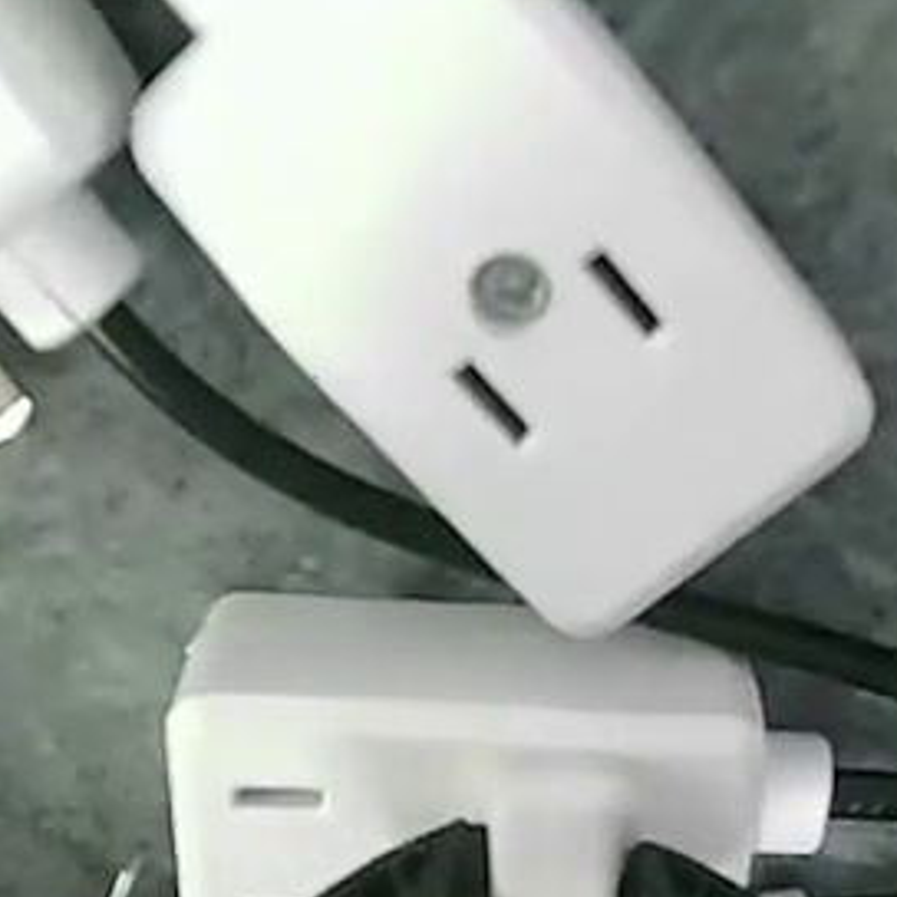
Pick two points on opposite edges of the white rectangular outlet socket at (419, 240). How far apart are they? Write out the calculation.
Actual size ≈ 3.5 cm
Opposite edges: (284, 349), (637, 66)
Size in pixels = √((637 - 284)² + (349 - 66)²) = 452 px
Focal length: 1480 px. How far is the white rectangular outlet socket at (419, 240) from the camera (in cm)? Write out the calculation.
Distance = focal length · actual size / size in pixels = 1480 · 3.5 / 452 = 11.5 cm
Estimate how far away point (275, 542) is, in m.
0.149
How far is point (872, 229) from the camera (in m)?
0.128
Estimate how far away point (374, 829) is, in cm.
14.8
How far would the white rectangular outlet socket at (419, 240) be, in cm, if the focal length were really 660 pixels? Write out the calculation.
Distance = focal length · actual size / size in pixels = 660 · 3.5 / 452 = 5.1 cm
